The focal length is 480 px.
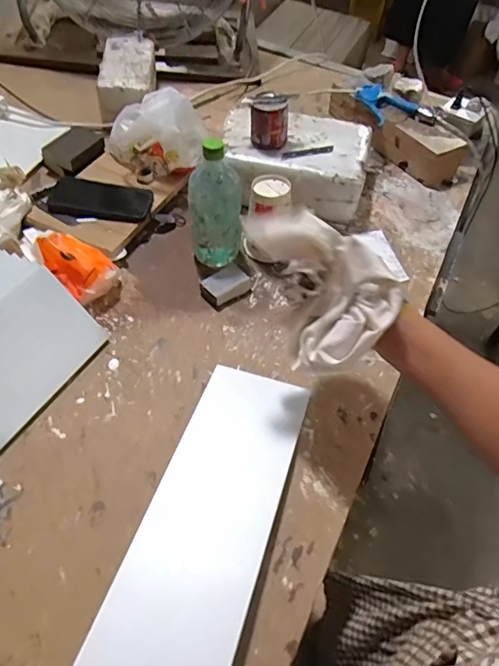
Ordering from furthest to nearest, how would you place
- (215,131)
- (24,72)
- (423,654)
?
(24,72) → (215,131) → (423,654)

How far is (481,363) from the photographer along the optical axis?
477 millimetres

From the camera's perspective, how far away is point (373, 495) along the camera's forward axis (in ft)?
4.518

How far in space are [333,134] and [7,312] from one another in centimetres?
62.7

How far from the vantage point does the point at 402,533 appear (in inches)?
51.94

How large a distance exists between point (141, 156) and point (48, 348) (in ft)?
1.368

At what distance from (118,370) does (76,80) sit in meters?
0.827

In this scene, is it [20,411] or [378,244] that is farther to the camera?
[378,244]

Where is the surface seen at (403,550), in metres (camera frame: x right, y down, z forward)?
(0.414, 0.585, 1.288)

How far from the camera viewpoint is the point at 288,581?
0.512 meters

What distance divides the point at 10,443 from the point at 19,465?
0.037 m

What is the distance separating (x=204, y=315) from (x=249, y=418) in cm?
19.9

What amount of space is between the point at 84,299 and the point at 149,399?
194 millimetres

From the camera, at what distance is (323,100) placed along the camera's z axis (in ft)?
3.660

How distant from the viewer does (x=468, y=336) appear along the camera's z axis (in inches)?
65.28

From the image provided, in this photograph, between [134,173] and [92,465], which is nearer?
[92,465]

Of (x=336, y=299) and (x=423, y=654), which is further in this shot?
(x=336, y=299)

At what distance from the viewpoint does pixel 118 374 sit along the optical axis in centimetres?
67.3

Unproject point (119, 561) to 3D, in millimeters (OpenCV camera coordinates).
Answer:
(-143, 250, 525)

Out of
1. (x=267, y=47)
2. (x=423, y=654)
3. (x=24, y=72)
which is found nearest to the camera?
(x=423, y=654)

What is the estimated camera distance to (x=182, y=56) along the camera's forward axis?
1.218 metres

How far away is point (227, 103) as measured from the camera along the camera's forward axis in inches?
41.19

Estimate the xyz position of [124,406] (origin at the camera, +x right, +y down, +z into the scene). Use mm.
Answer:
(-167, 98, 641)
